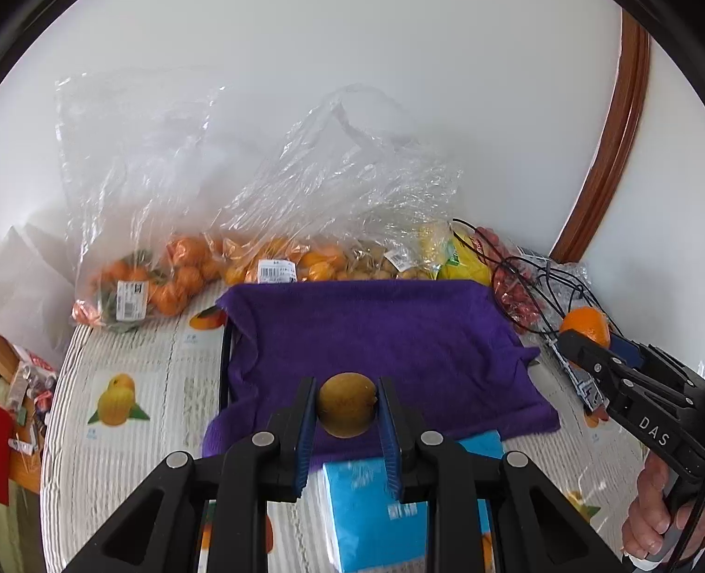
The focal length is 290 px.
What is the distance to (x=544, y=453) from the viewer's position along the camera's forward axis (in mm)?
238

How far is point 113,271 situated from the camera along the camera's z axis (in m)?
0.27

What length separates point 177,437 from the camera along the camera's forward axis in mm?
206

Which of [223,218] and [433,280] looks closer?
[223,218]

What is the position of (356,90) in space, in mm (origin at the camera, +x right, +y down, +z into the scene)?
(6, -250, 302)

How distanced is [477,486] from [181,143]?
383 mm

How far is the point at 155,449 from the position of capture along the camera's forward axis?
0.626 feet

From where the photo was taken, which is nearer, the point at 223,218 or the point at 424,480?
the point at 424,480

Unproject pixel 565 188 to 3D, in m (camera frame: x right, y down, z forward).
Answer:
(0.465, -0.228, 0.474)

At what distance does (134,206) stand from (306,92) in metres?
0.26

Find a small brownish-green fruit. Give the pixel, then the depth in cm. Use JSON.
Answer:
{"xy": [347, 404], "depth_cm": 10.7}

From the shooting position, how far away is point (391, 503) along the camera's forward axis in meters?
0.15

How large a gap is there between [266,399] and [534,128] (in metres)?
0.58

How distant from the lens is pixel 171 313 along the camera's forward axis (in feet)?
1.00

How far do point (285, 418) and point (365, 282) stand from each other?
27.7 centimetres

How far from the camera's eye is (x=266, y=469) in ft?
0.21

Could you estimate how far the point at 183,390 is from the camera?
243 millimetres

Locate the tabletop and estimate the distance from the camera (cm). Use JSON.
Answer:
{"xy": [132, 361], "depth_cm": 25.1}

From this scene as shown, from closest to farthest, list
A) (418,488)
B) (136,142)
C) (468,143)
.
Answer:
(418,488) < (136,142) < (468,143)

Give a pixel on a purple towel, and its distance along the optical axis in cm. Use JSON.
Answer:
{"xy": [397, 343], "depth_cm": 33.0}
